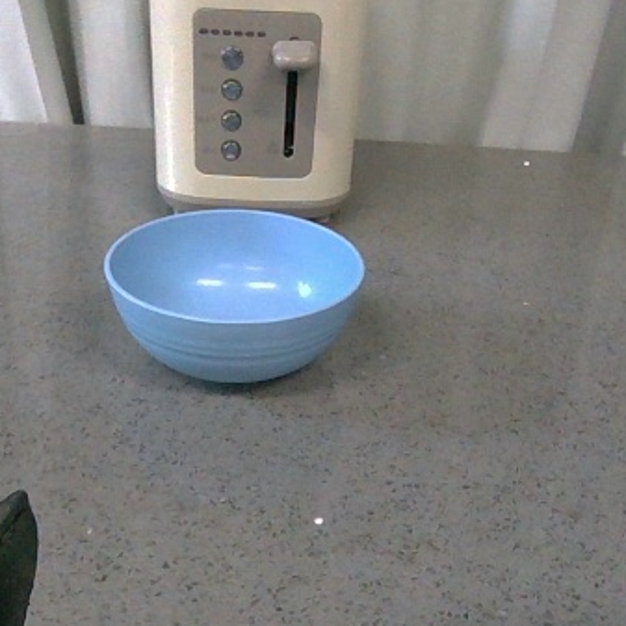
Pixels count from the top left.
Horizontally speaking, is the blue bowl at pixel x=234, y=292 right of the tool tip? No.
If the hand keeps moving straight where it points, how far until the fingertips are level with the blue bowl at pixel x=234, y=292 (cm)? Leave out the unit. 33.6
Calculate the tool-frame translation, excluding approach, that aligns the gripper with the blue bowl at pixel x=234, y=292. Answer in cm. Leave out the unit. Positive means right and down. (-2.9, 11.9)
